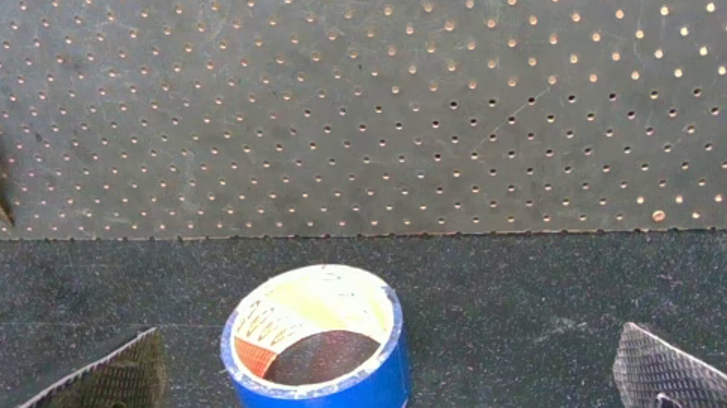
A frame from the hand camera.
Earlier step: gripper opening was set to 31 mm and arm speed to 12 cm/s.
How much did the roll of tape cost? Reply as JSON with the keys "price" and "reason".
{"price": null, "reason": "The price can't be told from the photo."}
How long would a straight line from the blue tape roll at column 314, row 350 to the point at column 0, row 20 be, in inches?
13 inches
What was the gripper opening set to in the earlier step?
The gripper opening was set to 31 mm.
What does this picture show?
A roll of blue tape sits on a dark speckled surface between two gripper fingers, with a grey perforated panel behind it.
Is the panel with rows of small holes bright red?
No, the panel with the small holes is dark grey.
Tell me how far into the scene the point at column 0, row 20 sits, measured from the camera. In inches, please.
14 inches
